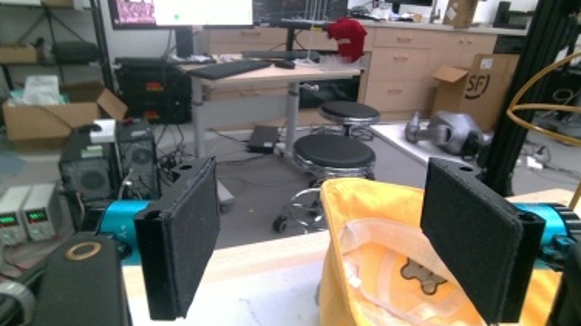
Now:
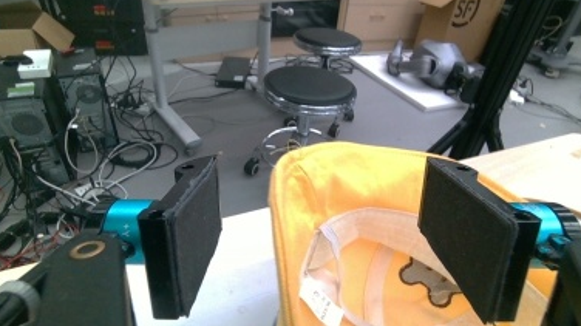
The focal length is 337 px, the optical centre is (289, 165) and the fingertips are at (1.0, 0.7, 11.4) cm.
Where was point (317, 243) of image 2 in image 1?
[344, 234]
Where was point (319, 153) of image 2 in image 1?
[345, 182]
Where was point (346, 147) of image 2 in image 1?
[361, 181]
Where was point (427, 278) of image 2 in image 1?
[419, 274]
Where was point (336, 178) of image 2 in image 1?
[355, 196]
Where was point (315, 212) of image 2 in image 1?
[343, 214]
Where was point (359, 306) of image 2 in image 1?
[372, 291]
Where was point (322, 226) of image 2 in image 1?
[347, 223]
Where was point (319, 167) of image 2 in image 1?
[345, 189]
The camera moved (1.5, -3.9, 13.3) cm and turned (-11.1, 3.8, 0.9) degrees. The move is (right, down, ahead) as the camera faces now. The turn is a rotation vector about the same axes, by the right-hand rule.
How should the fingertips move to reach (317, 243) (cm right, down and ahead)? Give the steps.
Same point in image 1: (344, 234)
Lens distortion: small
Without the rotation = (344, 234) rotated by (11.1, -3.8, -0.9) degrees = (321, 167)
Parallax in y = 167 - 243 = -76 px
Pixels from centre = 167 - 165 = 2 px
Depth = (focal length * move down - pixels from centre * move ahead) / parallax = (337 * (-3.9) - 2 * 13.3) / (-76) = (-1314.3 - 26.6) / (-76) = -1340.9 / (-76) = 17.6 cm
Right of the camera = (x - centre x) * depth / focal length = (317 - 289) * 17.6 / 337 = 1.5 cm
Down from the camera = (y - centre y) * depth / focal length = (243 - 165) * 17.6 / 337 = 4.1 cm
From the fingertips = (right, down, depth) - fingertips = (1.5, 4.1, 17.6) - (1.0, 0.7, 11.4) = (0.5, 3.4, 6.2) cm
Between the fingers? no
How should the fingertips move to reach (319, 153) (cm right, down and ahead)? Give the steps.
Same point in image 1: (345, 182)
Lens distortion: small
Without the rotation = (345, 182) rotated by (11.1, -3.8, -0.9) degrees = (322, 116)
Parallax in y = 116 - 153 = -37 px
Pixels from centre = 116 - 165 = -49 px
Depth = (focal length * move down - pixels from centre * move ahead) / parallax = (337 * (-3.9) - (-49) * 13.3) / (-37) = (-1314.3 - (-651.7)) / (-37) = -662.6 / (-37) = 17.9 cm
Right of the camera = (x - centre x) * depth / focal length = (319 - 289) * 17.9 / 337 = 1.6 cm
Down from the camera = (y - centre y) * depth / focal length = (153 - 165) * 17.9 / 337 = -0.6 cm
From the fingertips = (right, down, depth) - fingertips = (1.6, -0.6, 17.9) - (1.0, 0.7, 11.4) = (0.6, -1.3, 6.5) cm
Between the fingers? no
